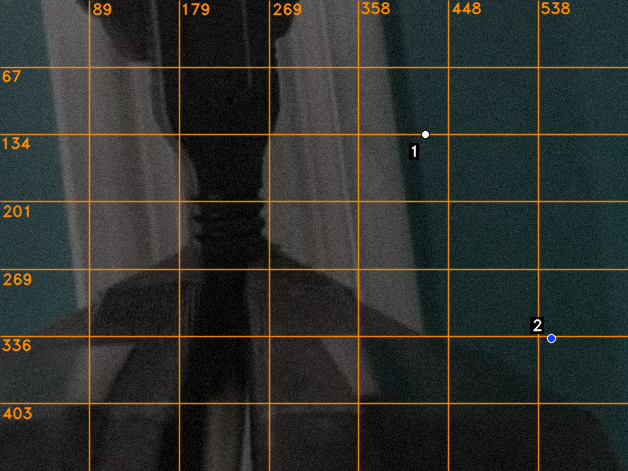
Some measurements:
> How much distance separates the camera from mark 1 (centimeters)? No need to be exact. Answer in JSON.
{"answer_cm": 24}
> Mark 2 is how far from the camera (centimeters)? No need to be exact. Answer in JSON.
{"answer_cm": 25}
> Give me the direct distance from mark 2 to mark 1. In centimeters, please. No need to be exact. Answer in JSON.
{"answer_cm": 5}
